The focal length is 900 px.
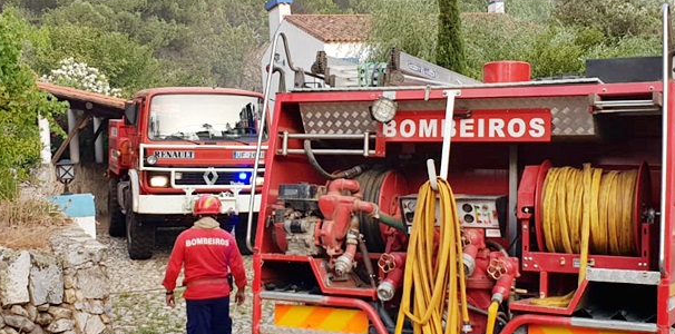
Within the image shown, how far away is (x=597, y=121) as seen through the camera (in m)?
5.18

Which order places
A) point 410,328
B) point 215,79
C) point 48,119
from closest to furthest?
point 410,328, point 48,119, point 215,79

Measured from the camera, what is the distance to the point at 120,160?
14.5 metres

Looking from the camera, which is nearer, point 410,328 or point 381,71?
point 410,328

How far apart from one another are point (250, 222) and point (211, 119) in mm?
7215

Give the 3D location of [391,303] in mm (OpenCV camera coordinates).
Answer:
(332, 842, 5605)

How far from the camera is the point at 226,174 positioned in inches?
506

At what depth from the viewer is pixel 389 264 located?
548cm

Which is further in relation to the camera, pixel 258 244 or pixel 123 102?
pixel 123 102

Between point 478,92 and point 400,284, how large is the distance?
124 centimetres

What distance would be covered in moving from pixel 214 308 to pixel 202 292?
21 cm

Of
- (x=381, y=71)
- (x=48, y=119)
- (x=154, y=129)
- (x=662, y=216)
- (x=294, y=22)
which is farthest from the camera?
(x=294, y=22)

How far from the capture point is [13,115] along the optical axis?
24.9ft

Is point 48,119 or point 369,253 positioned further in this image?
point 48,119

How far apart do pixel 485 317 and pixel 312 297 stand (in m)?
1.04

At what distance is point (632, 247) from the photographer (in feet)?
17.1

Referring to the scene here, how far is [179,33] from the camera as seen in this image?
39740mm

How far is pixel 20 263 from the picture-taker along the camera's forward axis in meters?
5.62

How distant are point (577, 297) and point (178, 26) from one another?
36.3 m

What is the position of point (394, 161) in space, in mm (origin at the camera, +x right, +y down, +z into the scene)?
(397, -36, 6281)

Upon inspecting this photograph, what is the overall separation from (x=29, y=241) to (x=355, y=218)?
2.43 metres

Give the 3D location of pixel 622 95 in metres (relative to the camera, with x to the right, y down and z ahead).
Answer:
(1.54, -0.39, 4.93)

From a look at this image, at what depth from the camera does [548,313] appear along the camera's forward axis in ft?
16.3
